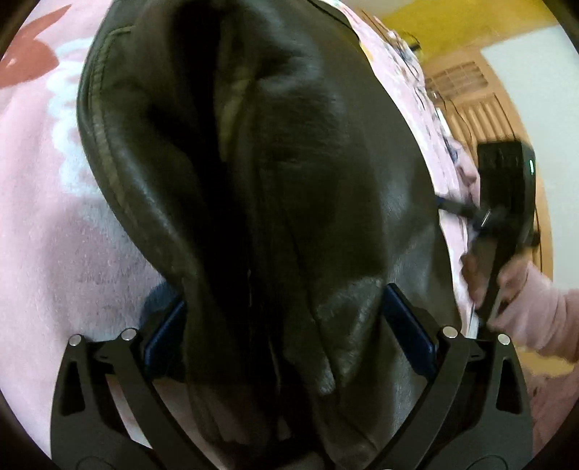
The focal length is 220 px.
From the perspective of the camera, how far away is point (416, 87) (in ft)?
2.13

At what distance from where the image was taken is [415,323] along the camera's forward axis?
0.243 ft

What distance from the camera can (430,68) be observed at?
837mm

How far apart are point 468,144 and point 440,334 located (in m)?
1.24

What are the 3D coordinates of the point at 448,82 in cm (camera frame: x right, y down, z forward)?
(87.8, -80.9, 79.0)

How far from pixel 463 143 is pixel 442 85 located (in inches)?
13.84

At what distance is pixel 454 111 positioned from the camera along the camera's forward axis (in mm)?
821

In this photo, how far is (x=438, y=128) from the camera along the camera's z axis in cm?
67.6

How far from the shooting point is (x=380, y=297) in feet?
0.32

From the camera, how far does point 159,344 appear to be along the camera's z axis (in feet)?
0.20

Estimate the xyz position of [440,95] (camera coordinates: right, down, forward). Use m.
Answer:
(0.828, -0.734, 0.847)

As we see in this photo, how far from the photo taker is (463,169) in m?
0.63

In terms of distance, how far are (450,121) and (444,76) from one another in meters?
0.29

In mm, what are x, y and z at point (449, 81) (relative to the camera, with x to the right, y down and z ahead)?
(885, -816, 783)

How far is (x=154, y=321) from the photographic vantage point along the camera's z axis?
0.07m
